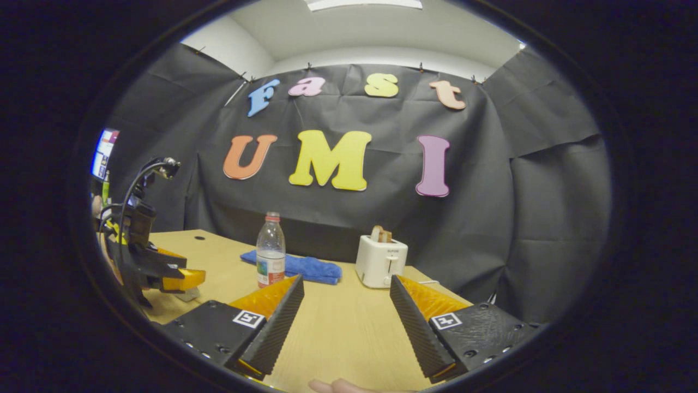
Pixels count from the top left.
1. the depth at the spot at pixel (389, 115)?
Approx. 78 cm.
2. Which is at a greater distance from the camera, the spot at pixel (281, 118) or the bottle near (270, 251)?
The spot at pixel (281, 118).
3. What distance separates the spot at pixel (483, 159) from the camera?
Approx. 63 cm.
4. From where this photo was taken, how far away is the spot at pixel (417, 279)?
Approx. 57 cm.
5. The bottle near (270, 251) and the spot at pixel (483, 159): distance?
Approx. 91 cm.
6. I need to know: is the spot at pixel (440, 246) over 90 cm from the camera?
Nope.
